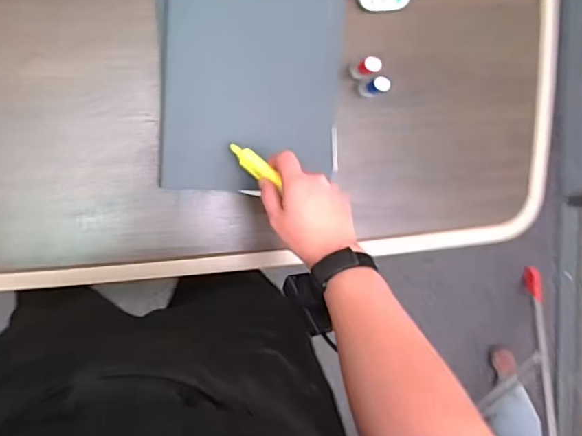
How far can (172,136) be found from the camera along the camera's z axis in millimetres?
682

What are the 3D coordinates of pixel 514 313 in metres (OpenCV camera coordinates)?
(0.651, 0.280, 1.650)

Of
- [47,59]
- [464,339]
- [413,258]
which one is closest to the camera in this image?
[47,59]

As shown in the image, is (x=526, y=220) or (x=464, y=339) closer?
(x=526, y=220)

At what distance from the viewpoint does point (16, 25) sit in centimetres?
62.6

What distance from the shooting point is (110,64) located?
2.192ft

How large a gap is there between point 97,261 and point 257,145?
0.887 feet

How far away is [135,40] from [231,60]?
0.13 meters

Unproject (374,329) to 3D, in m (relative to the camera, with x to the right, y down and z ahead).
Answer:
(0.072, 0.098, 0.475)

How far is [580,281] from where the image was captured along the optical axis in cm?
168.8

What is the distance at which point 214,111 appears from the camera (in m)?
0.70

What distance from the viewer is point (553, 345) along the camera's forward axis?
174.9 centimetres

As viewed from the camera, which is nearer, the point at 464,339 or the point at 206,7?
the point at 206,7

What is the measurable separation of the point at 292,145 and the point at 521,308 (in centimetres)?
119.2

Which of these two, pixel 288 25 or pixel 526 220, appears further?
pixel 526 220

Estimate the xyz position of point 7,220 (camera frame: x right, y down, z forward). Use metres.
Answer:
(-0.384, 0.003, 0.671)

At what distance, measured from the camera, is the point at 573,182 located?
168.0cm

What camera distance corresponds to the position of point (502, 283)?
1.66m

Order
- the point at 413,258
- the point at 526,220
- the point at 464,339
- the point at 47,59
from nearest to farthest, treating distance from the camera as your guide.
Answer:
1. the point at 47,59
2. the point at 526,220
3. the point at 413,258
4. the point at 464,339

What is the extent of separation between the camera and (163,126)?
676mm

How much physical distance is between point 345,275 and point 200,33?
37.2cm

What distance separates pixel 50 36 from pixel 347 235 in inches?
17.83

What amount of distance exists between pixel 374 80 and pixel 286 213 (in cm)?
23.5
